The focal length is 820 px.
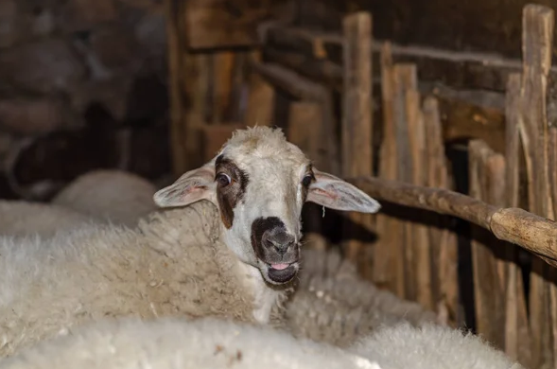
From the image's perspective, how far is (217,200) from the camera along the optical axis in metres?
4.12

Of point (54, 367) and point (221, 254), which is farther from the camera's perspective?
point (221, 254)

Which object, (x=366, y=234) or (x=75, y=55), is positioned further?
(x=75, y=55)

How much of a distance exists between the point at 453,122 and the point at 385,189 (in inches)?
22.8

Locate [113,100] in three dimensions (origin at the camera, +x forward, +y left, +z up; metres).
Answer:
(9.07, 1.83, 0.92)

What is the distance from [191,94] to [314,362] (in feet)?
20.3

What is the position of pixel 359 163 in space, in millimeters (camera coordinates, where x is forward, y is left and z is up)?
(5899, -583, 153)

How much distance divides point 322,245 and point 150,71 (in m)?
3.55

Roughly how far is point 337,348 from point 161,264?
148 cm

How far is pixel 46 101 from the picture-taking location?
28.9 ft

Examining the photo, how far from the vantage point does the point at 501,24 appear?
4.43m

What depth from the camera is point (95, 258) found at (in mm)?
3768

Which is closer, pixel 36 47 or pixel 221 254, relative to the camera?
pixel 221 254

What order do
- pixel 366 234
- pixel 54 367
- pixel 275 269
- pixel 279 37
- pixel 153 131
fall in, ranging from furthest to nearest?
pixel 153 131 → pixel 279 37 → pixel 366 234 → pixel 275 269 → pixel 54 367

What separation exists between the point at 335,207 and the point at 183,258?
0.92 m

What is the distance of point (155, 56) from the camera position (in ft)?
29.9

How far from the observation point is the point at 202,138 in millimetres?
7893

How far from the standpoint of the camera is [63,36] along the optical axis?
8831 mm

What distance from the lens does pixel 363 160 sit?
19.3ft

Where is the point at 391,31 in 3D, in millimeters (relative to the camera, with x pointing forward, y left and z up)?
(5930, -811, 1101)

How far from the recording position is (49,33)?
28.9 feet

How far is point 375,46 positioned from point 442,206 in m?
2.29

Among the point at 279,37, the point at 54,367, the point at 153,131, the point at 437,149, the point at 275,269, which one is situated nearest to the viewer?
the point at 54,367
